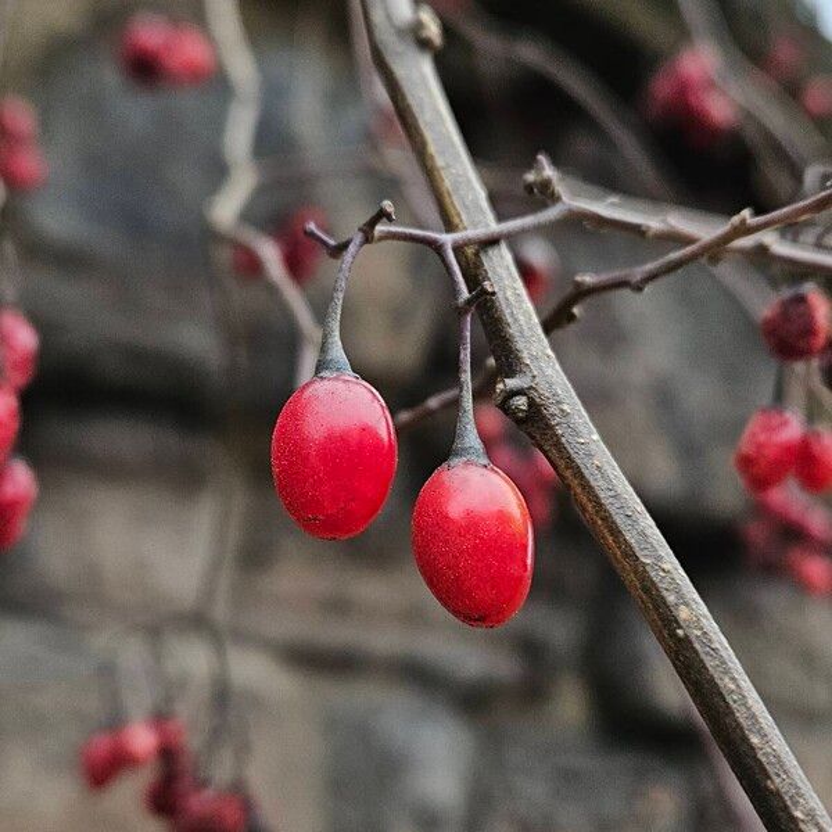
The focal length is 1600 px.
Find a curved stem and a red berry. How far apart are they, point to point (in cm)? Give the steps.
Curved stem: pixel (465, 411), depth ≈ 10.7 cm
Red berry: pixel (334, 455), depth ≈ 10.3 cm
Offset across the image ≈ 0.9 cm
Depth offset = 10.7 - 10.3 = 0.4 cm
Straight-line distance = √(offset across the image² + depth offset²) = √(0.9² + 0.4²) = 1.0 cm
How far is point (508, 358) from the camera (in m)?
0.11
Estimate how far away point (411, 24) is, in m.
0.14
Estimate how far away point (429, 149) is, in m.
0.12
